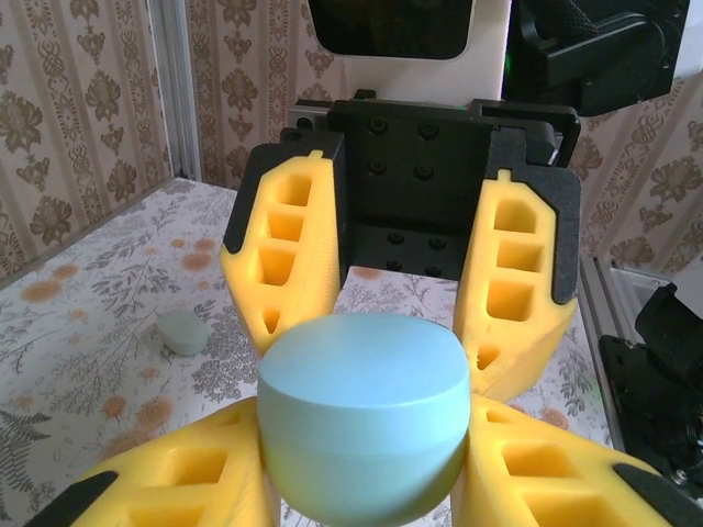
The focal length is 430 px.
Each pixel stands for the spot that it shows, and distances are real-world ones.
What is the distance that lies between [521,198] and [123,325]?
488mm

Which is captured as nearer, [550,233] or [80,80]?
[550,233]

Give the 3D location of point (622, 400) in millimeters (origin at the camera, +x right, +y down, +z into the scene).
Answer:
(293, 150, 466)

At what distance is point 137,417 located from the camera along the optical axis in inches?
15.52

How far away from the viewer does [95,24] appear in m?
0.58

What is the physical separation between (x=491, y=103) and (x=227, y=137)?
2.413ft

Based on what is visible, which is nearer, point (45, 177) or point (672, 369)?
point (672, 369)

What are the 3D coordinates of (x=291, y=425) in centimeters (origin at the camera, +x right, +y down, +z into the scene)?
(-1.0, 2.5, 6.5)

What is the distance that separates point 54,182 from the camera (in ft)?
1.92

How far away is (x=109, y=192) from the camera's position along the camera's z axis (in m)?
0.69

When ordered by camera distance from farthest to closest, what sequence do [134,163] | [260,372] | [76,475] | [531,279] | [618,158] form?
[134,163] > [618,158] > [76,475] > [531,279] > [260,372]

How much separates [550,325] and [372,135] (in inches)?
3.14

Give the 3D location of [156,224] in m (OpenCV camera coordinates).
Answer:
(-0.306, -0.061, 0.656)

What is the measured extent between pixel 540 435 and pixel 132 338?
48.8cm

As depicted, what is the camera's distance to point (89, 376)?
16.66 inches

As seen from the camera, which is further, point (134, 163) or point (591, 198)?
point (134, 163)

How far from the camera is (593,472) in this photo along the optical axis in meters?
0.06

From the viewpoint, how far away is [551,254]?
0.10 m

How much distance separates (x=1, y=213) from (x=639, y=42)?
25.87 inches

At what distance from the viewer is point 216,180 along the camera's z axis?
85.4 cm

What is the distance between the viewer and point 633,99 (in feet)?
0.69

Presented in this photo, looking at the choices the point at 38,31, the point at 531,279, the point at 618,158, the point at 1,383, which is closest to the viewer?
the point at 531,279

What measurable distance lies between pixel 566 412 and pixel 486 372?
0.43 metres
